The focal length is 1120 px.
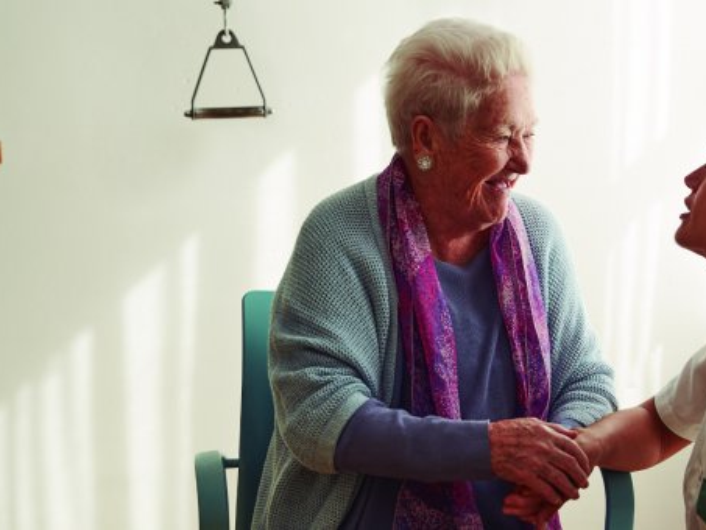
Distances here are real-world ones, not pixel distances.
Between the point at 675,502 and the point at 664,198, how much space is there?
2.70 feet

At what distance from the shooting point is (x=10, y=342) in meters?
2.58

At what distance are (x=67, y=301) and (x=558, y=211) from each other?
4.02 feet

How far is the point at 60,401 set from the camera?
2641mm

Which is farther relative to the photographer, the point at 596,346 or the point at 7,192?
the point at 7,192

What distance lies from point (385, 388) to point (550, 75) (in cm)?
134

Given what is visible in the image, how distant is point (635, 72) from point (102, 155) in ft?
4.38

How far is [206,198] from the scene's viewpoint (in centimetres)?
265

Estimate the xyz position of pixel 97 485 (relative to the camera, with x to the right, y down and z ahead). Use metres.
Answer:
(-0.61, 0.53, 2.70)

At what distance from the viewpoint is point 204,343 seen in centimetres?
270

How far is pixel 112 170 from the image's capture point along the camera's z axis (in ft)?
8.48

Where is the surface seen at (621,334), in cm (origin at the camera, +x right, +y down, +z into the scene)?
(71, 18, 291)

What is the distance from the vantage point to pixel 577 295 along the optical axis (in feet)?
6.23

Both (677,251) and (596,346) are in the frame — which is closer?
(596,346)

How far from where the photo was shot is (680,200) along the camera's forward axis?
9.46 ft

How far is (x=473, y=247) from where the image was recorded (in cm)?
183

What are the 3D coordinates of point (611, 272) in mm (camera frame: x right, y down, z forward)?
(674, 18, 2881)

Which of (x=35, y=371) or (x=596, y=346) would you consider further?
(x=35, y=371)

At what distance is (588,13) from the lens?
2.77 metres

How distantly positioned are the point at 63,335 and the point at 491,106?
4.39 feet

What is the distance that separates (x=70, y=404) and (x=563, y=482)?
1411mm
